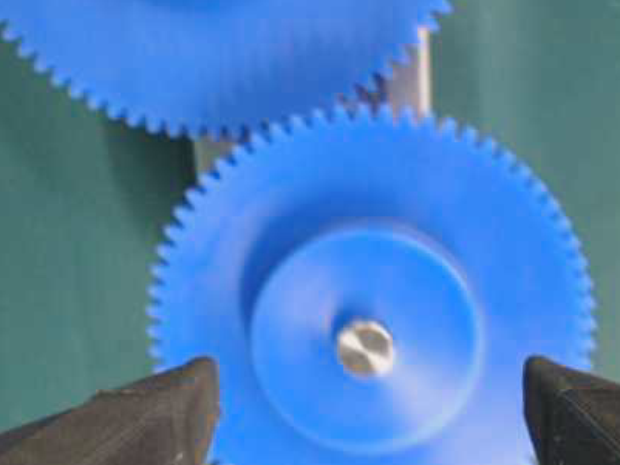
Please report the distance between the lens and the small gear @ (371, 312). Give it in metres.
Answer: Approximately 0.214 metres
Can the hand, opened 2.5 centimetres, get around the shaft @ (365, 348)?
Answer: Yes
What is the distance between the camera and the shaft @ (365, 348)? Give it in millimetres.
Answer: Approximately 213 millimetres
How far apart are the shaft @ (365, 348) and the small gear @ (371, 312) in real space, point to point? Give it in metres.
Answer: Approximately 0.008 metres
